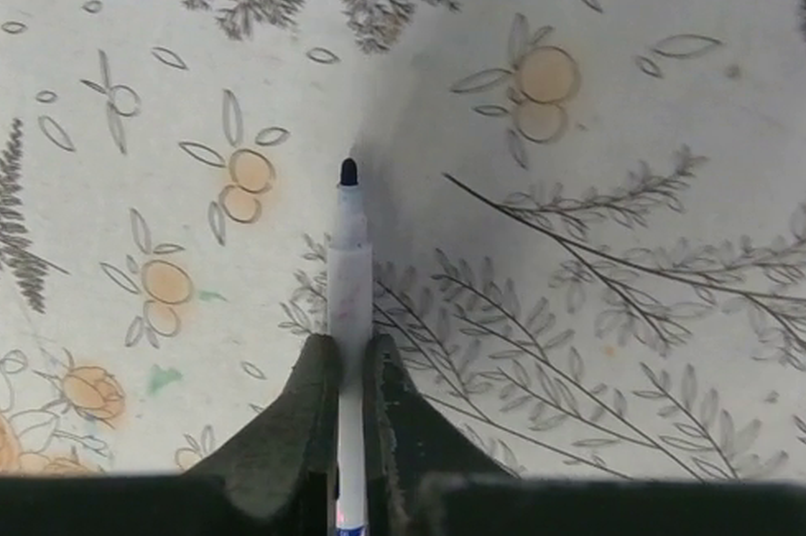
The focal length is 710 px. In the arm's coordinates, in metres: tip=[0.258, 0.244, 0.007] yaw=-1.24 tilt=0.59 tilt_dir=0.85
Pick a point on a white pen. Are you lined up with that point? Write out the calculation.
White pen: at (347, 254)
Spot straight below the gripper: (359, 340)
Offset right in the image ≈ -0.001 m
Offset up in the image ≈ 0.022 m
Image right, in the arm's axes = (cos(yaw), sin(yaw)) = (cos(-1.24), sin(-1.24)) = (0.325, -0.946)
Image up, in the arm's axes = (-sin(yaw), cos(yaw)) = (0.946, 0.325)
Move = offset right × image right + offset up × image up = -0.001 × (0.325, -0.946) + 0.022 × (0.946, 0.325) = (0.020, 0.008) m
Target = tip + move = (0.258, 0.244) + (0.020, 0.008) = (0.278, 0.252) m
Length of the move = √(0.020² + 0.008²) = 0.022 m
Lined up (within 0.02 m)? 0.022 ≥ 0.02, so no
